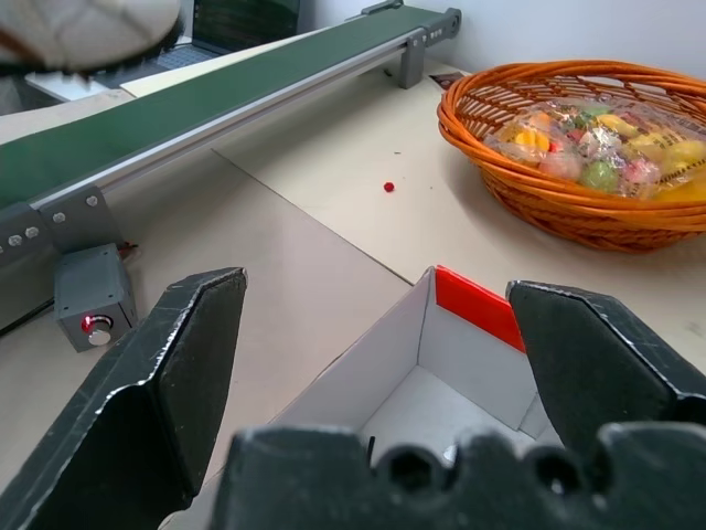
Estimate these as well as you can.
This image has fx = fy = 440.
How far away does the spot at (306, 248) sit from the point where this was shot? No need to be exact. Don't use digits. thirty-five centimetres
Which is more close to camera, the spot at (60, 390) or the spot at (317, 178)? the spot at (60, 390)
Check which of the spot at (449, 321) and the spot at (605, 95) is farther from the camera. the spot at (605, 95)
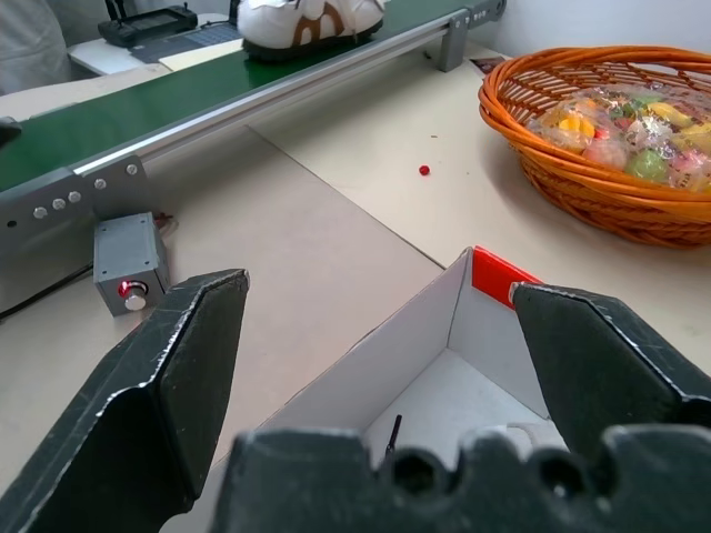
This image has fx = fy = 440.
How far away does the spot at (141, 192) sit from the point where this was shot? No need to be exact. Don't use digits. thirty-one centimetres
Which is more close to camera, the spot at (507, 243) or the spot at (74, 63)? the spot at (507, 243)
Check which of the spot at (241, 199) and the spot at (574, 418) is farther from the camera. the spot at (241, 199)
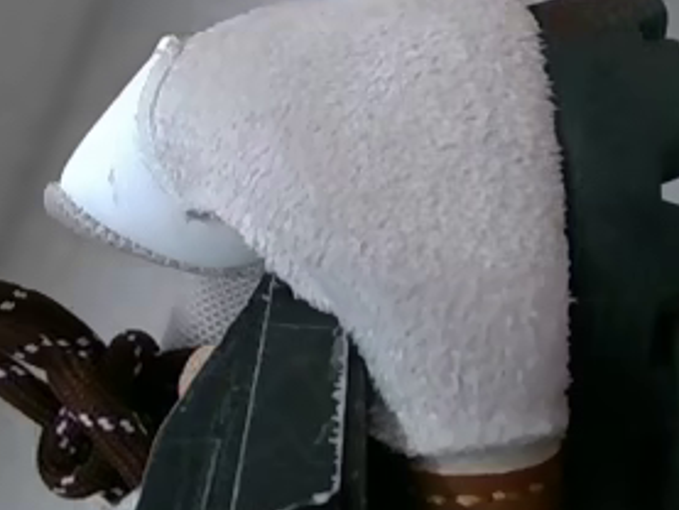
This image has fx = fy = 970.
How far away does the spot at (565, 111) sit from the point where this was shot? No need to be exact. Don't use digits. seven centimetres
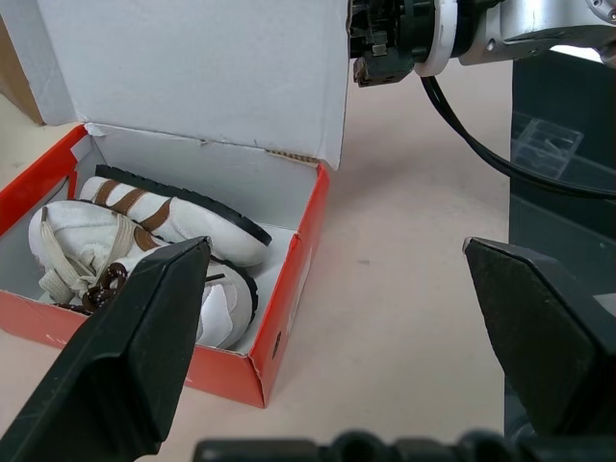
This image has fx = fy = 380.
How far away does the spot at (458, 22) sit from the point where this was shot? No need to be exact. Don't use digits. twenty-three centimetres
